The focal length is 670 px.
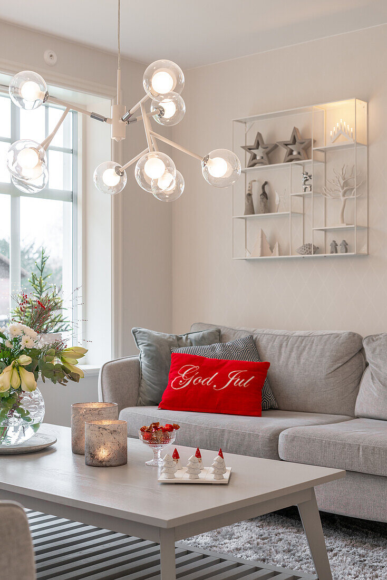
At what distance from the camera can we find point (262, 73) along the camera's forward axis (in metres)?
4.54

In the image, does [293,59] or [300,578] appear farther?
[293,59]

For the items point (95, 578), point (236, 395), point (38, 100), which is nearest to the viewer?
point (95, 578)

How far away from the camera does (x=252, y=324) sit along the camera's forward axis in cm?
457

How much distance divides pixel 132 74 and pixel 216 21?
0.97 meters

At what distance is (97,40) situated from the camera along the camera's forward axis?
4.40 meters

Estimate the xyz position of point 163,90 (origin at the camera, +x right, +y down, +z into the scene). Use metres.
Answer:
(-0.10, -0.67, 2.26)

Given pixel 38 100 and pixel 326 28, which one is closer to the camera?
pixel 38 100

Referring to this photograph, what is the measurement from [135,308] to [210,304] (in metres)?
0.54

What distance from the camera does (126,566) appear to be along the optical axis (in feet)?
7.04

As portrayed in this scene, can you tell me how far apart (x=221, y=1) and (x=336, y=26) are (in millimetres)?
772

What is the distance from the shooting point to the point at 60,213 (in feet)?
15.7

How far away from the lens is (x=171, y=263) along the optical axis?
5105 mm

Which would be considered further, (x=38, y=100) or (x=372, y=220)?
(x=372, y=220)

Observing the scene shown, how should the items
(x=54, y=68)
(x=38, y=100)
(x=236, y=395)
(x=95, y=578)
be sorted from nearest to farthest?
1. (x=95, y=578)
2. (x=38, y=100)
3. (x=236, y=395)
4. (x=54, y=68)

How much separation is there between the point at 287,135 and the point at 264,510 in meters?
2.95

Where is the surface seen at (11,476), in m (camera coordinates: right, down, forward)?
(-0.57, 0.59, 2.12)

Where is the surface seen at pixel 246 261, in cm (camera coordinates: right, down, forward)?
(36, -19, 462)

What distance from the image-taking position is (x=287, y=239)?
14.3ft

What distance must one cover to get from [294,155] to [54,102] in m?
2.07

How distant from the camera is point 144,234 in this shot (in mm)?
4898

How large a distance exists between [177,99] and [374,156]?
6.38 ft

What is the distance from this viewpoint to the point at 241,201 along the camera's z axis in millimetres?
4637
